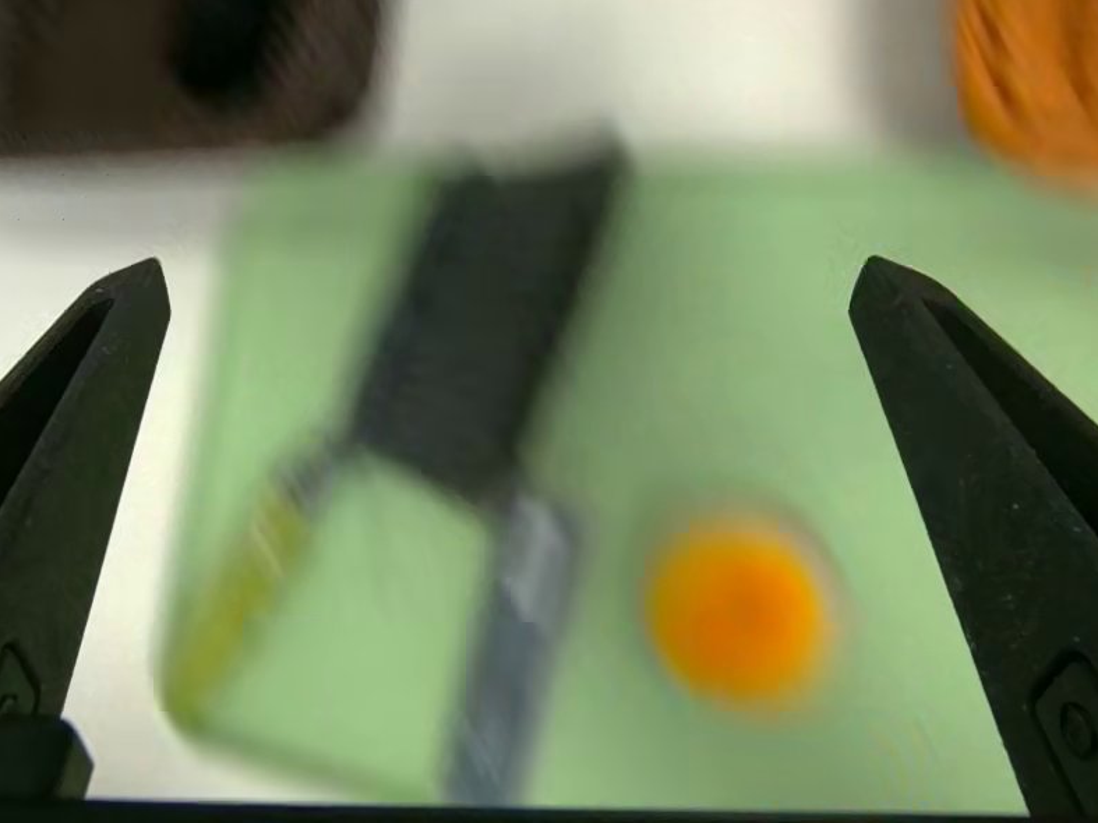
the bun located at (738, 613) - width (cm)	5.6
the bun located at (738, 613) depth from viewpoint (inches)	11.5
